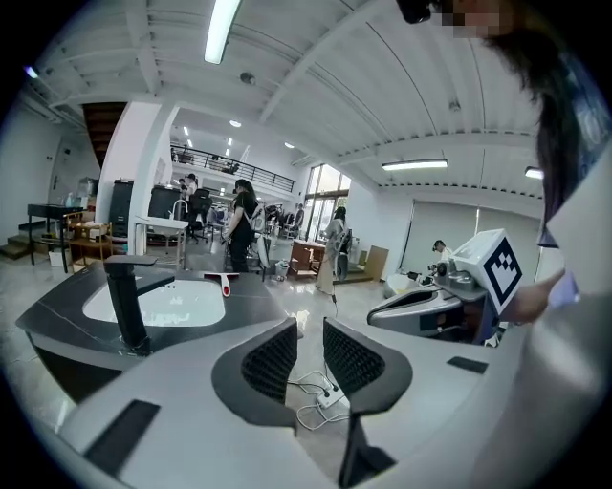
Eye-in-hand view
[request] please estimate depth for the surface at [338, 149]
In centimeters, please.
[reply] 274.4 cm.
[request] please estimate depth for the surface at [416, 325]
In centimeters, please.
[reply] 12.9 cm.
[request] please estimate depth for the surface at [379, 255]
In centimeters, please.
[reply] 401.1 cm.
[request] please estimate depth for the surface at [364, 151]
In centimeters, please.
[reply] 244.6 cm.
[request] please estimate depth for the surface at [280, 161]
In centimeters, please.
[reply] 726.5 cm.
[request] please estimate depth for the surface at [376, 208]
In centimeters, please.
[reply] 422.0 cm.
